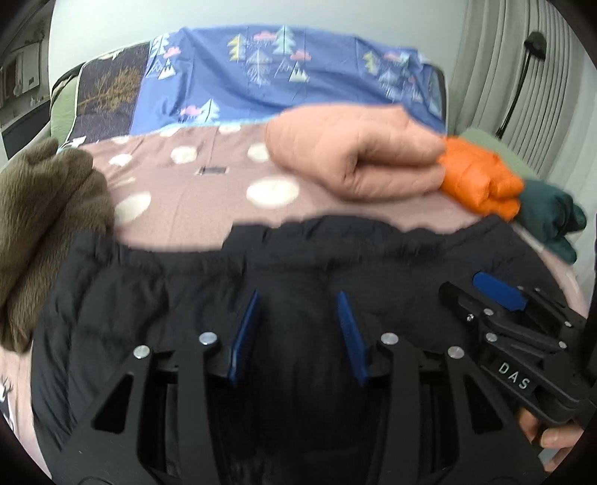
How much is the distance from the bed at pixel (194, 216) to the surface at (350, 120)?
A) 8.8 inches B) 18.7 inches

A

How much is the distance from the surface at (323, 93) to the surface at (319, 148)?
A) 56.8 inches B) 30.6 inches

B

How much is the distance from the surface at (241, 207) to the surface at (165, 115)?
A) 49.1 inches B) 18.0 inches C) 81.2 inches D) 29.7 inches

D

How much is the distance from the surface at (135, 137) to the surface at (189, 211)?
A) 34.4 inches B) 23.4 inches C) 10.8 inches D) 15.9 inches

B

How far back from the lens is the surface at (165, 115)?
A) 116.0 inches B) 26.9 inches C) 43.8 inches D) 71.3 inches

B

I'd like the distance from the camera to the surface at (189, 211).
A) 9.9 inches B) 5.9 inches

A

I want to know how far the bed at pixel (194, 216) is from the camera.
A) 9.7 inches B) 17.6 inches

A

